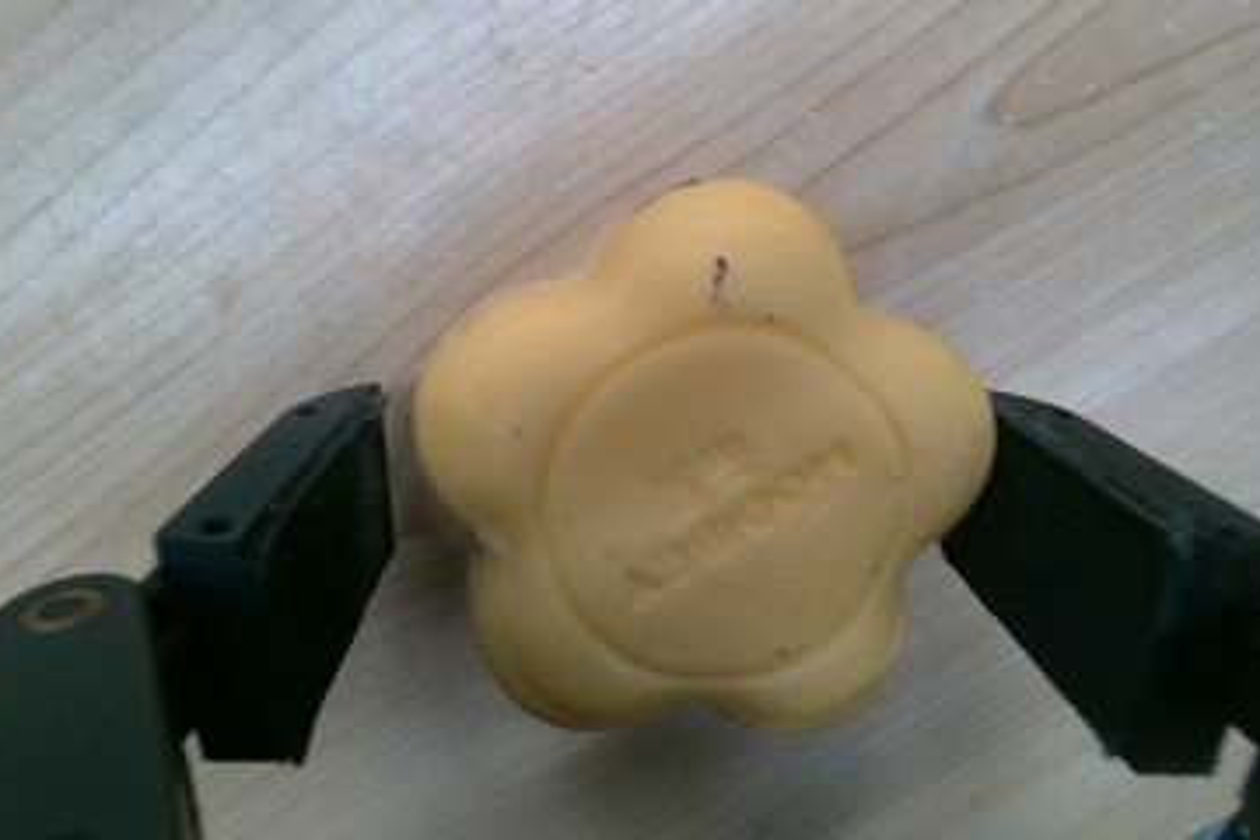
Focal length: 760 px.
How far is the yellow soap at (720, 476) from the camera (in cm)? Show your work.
Physical span ≈ 5.2 cm
Opposite edges: (478, 622), (943, 343)
Span in pixels = sqrt((943 - 478)^2 + (622 - 343)^2) = 542 px
Distance = focal length * physical span / span in pixels = 760 * 5.2 / 542 = 7.3 cm
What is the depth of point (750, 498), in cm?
6.8
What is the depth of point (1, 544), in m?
0.106
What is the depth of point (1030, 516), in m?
0.079
